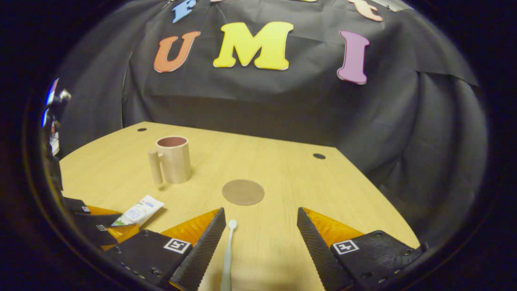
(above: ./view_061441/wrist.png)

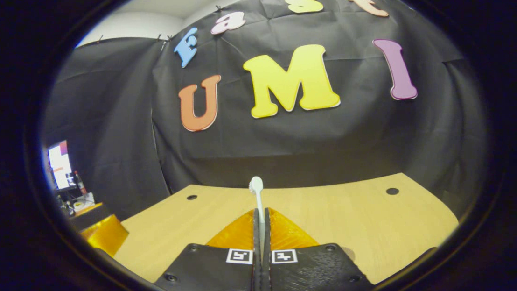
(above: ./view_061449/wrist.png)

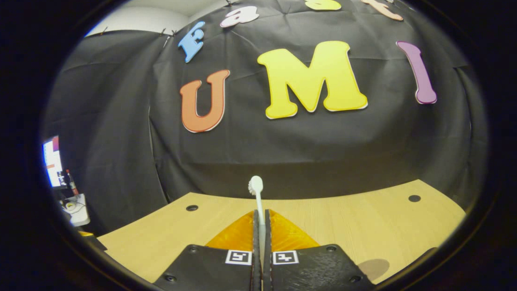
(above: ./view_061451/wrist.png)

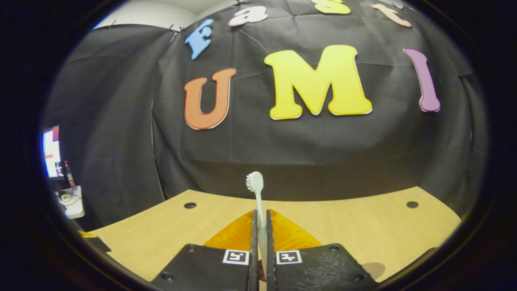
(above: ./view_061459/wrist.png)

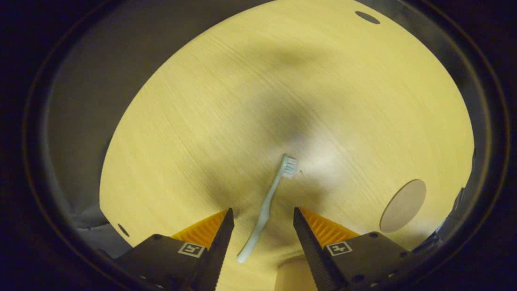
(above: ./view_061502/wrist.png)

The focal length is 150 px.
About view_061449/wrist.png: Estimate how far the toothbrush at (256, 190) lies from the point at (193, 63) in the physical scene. 94.1 cm
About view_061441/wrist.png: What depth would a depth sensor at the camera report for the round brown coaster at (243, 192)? 30.9 cm
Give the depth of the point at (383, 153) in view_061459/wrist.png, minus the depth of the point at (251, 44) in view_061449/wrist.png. -19.7 cm
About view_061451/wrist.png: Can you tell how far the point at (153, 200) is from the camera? 70.6 cm
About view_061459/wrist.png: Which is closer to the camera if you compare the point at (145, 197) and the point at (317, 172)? The point at (317, 172)
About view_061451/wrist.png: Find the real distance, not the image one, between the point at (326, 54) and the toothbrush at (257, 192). 56.1 cm
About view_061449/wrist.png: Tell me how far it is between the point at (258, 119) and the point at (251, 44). 44.9 cm
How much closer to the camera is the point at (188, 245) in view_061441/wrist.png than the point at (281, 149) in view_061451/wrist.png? 46.8 cm
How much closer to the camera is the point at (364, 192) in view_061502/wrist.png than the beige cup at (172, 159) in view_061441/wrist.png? 14.7 cm
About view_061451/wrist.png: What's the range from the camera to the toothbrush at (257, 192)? 15.8 cm
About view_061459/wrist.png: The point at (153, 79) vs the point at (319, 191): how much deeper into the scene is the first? 20.4 cm
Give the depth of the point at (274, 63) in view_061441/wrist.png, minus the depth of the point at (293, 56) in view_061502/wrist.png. 42.8 cm
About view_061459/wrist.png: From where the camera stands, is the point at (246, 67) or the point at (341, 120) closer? The point at (341, 120)
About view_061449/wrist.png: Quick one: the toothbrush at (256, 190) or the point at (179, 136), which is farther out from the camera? The point at (179, 136)
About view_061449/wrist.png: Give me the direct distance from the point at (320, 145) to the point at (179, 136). 77.8 cm
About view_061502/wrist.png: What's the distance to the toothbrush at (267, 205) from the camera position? 14.0 cm
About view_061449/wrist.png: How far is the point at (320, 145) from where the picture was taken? 53.8 cm
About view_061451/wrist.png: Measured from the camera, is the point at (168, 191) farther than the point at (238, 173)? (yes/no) Yes
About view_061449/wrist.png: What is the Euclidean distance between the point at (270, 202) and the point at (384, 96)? 63.4 cm
